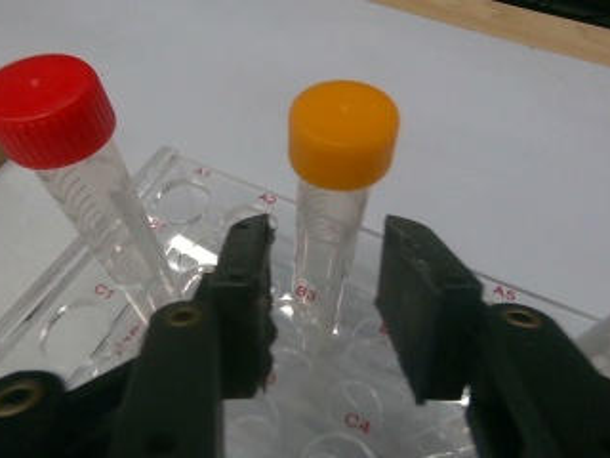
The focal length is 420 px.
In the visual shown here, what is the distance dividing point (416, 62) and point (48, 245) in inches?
10.12

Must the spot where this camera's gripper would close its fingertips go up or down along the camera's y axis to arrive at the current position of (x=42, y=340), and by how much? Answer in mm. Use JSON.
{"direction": "down", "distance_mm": 21}

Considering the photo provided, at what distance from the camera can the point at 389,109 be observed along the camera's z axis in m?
0.077

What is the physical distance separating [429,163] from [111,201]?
0.627 ft

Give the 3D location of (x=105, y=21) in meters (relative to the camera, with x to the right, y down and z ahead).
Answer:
(-0.153, -0.159, 0.309)

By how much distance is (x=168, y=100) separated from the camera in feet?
0.852

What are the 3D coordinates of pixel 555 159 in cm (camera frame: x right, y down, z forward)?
(14.3, -4.0, 24.3)

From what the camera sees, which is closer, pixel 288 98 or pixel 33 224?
pixel 33 224

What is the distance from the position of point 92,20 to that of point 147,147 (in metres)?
0.155

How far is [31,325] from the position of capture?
0.100 metres

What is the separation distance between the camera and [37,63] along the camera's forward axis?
0.235ft

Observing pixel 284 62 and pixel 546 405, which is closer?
pixel 546 405

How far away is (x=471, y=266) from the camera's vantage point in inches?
7.81

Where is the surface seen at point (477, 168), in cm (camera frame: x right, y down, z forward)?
(9.6, -3.4, 23.7)

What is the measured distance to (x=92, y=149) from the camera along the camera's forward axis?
0.074 metres

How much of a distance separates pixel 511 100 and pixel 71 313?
0.908 feet

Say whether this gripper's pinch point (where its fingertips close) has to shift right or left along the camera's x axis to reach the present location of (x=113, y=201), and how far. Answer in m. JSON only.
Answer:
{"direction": "left", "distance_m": 0.044}

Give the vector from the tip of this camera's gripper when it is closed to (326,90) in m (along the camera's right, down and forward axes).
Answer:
(0.001, -0.033, -0.033)

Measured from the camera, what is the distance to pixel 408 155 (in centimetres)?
24.1

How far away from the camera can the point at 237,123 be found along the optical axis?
0.250 meters

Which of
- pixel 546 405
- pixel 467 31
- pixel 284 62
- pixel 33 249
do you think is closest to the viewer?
pixel 546 405

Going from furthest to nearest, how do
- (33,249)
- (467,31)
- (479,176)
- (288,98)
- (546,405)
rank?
(467,31) > (288,98) > (479,176) > (33,249) > (546,405)

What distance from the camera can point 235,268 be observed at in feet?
0.245

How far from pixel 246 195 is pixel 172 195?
0.077 ft

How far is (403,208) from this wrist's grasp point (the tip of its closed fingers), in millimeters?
117

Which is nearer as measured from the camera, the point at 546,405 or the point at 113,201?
the point at 546,405

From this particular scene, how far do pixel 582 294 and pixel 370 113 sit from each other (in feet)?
0.564
